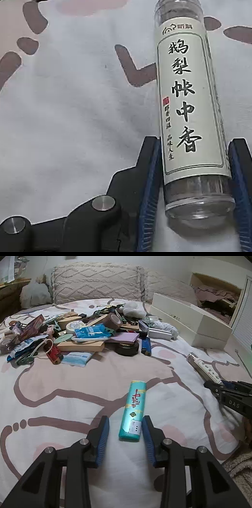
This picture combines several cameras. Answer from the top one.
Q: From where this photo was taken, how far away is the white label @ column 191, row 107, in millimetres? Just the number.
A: 105
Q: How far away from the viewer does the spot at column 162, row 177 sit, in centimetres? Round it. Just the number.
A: 11
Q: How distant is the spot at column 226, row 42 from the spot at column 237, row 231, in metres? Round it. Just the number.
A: 0.09
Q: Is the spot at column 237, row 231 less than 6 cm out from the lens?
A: no
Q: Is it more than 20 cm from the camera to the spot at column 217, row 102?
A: no
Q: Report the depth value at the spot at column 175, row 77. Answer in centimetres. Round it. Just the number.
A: 11
